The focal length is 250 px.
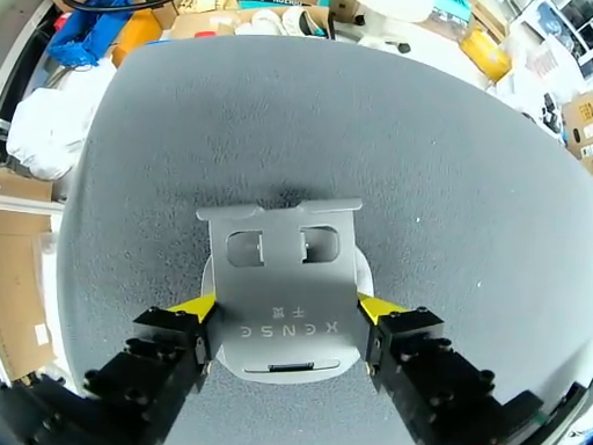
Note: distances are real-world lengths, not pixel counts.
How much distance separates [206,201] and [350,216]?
65 mm

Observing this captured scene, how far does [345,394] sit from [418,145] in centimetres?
14.1

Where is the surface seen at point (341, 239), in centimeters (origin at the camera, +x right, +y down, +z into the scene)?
(1.8, 0.7, 9.5)

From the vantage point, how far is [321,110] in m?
0.112

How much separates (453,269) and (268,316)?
10.0cm

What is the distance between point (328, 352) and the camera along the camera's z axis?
9.5 cm

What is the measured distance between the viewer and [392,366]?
2.54 inches

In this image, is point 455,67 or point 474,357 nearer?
point 474,357

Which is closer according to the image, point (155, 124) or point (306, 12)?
point (155, 124)

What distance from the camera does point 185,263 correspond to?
10.7 cm

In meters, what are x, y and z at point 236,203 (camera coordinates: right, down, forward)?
(-0.027, -0.009, 0.109)

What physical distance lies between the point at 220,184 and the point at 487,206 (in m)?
0.151

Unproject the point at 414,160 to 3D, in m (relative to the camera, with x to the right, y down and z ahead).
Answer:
(0.061, -0.031, 0.113)

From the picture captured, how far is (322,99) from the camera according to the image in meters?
0.112

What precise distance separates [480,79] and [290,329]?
1.628 metres

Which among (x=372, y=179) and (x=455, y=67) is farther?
(x=455, y=67)

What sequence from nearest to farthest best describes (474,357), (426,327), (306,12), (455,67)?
(426,327)
(474,357)
(306,12)
(455,67)

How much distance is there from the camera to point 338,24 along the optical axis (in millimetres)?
841

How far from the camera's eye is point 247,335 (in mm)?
93

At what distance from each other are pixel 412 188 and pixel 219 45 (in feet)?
0.443

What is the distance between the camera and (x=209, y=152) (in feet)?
0.357

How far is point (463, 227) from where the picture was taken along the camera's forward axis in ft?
0.374

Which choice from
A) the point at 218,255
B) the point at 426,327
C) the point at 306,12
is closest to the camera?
the point at 426,327
